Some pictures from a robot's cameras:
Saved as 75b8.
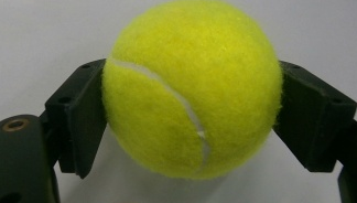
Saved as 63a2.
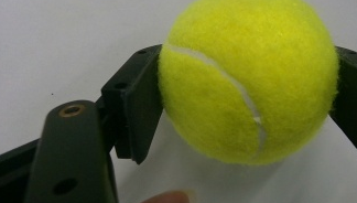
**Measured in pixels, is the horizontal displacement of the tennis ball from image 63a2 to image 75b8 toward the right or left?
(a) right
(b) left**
b

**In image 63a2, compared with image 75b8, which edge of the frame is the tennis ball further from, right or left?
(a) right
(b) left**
b

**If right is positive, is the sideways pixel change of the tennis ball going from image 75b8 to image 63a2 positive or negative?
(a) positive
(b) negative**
a

